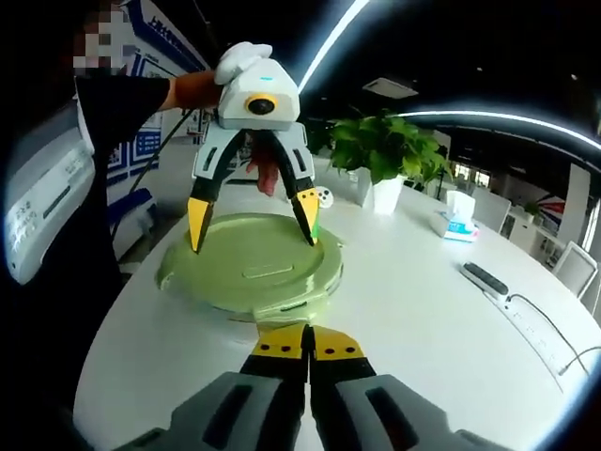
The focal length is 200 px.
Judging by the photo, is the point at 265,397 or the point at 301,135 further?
the point at 301,135

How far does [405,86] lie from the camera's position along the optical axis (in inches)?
110.75

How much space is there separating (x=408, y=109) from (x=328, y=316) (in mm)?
5756

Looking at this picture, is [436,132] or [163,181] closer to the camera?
[163,181]

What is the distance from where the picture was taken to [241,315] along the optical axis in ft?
0.381

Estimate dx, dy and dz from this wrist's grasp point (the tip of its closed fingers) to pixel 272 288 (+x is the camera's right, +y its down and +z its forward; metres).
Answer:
(-0.038, -0.014, 0.009)

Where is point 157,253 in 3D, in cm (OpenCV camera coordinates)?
(-26.0, 3.6, 26.3)

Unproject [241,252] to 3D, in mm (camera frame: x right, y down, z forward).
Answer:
(-66, 20, 181)

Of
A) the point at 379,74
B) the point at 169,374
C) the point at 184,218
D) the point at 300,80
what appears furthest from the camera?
the point at 300,80

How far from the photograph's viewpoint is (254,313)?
11.6 cm

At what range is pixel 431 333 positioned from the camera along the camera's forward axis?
0.601 ft

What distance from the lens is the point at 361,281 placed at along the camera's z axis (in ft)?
0.899

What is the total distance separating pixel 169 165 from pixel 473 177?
6.308m

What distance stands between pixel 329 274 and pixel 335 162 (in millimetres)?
465

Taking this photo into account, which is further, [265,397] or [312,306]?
[312,306]

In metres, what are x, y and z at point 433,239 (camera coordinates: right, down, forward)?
(0.322, 0.019, 0.451)

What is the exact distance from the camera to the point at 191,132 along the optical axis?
2.534m

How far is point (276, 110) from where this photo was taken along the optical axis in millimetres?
150

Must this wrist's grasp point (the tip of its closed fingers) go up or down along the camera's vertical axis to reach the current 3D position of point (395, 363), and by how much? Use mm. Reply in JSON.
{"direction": "down", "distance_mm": 73}

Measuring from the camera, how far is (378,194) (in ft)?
1.884

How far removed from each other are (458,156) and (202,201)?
6423 millimetres

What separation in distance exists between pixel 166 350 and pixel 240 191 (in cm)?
59.9

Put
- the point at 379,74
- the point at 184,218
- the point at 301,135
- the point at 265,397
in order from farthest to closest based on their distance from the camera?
the point at 379,74, the point at 184,218, the point at 301,135, the point at 265,397

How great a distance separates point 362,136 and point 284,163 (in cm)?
33.1

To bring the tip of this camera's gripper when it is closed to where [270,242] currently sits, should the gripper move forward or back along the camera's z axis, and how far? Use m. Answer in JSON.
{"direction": "forward", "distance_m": 0.077}

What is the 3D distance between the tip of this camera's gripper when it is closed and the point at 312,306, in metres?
0.011

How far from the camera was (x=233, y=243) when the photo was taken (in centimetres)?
19.2
